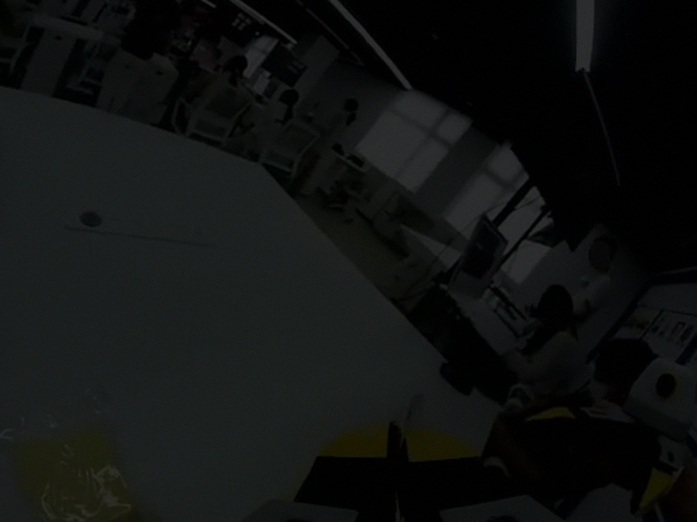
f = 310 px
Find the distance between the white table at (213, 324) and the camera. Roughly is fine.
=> About 0.4 m from the camera.
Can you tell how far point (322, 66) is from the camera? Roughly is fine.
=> That's 5.8 m.
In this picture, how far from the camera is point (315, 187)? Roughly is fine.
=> Close to 4.5 m.
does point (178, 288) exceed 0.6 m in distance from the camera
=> no
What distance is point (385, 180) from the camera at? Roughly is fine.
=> Maybe 5.0 m.
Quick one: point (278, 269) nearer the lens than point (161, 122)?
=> yes
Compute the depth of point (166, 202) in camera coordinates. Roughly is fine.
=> Somewhere near 0.5 m.
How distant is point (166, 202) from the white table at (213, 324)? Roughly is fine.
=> About 0.3 m, straight-line.
